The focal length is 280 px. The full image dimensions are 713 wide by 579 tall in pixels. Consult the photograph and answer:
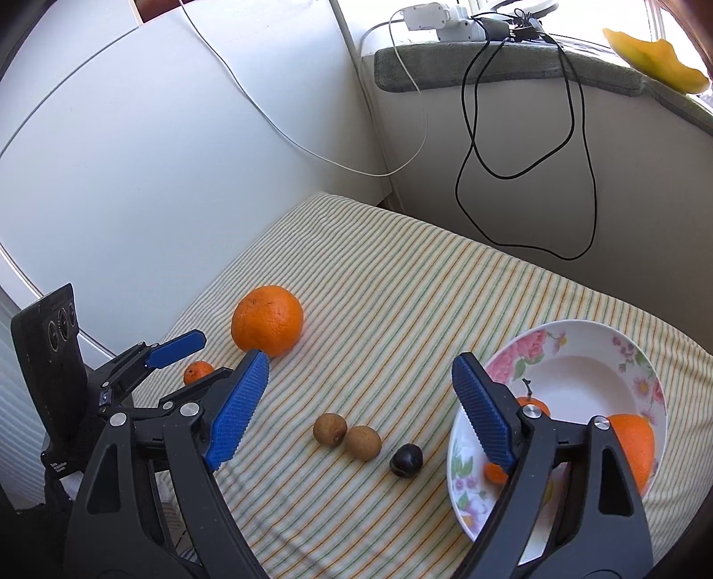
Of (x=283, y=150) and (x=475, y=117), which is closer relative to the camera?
(x=475, y=117)

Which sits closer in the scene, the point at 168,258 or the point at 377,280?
the point at 377,280

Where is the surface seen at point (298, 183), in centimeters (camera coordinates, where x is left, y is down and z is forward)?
(9.7, -16.0, 42.1)

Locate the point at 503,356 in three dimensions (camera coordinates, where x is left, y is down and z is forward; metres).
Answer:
(-0.097, 0.050, 0.160)

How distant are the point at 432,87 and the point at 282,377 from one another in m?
0.433

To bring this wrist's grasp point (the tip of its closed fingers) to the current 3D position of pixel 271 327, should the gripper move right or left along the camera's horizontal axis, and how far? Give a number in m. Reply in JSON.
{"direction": "left", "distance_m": 0.076}

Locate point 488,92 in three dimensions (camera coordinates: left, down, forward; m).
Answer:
(-0.176, -0.255, 0.273)

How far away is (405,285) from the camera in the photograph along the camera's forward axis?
0.260 m

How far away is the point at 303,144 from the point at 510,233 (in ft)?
1.263

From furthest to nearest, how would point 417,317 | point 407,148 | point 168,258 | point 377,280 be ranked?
point 407,148 > point 168,258 > point 377,280 > point 417,317

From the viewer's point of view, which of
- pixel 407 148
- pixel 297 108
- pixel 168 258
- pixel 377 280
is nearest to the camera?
pixel 377 280

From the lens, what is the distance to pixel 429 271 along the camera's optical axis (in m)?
0.262

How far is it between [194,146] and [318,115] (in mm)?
209

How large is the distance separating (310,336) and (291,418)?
0.083 metres

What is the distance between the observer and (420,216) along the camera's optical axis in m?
0.574

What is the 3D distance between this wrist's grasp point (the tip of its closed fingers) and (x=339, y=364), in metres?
0.109

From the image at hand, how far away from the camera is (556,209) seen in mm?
330

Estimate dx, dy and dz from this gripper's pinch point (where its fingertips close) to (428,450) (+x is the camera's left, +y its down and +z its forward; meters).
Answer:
(-0.049, 0.083, 0.034)

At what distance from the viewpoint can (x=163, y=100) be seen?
21.8 centimetres

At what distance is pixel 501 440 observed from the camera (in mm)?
61

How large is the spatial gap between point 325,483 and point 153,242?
34.5 cm

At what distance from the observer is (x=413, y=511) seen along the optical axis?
13.5cm

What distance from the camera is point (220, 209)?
34.7 cm

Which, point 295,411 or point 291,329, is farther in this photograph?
point 291,329

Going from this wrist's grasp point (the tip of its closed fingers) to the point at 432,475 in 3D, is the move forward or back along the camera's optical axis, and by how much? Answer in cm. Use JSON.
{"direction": "forward", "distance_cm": 2.1}

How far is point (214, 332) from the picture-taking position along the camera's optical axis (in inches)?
11.78

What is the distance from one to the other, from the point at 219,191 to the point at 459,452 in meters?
0.397
